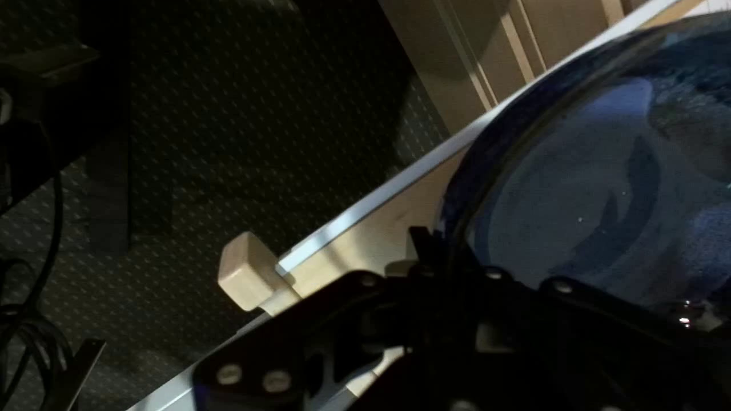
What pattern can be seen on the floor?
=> The floor has a pattern of small, light specks spaced regularly over a dark background.
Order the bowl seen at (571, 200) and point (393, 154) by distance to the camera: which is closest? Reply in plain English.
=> The bowl seen at (571, 200) is closest.
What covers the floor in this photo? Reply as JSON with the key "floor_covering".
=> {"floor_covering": "carpet"}
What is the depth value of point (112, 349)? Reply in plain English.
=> 100.8cm or so.
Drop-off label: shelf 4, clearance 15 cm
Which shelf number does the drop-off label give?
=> The drop-off label gives shelf 4.
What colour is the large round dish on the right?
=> Dark blue
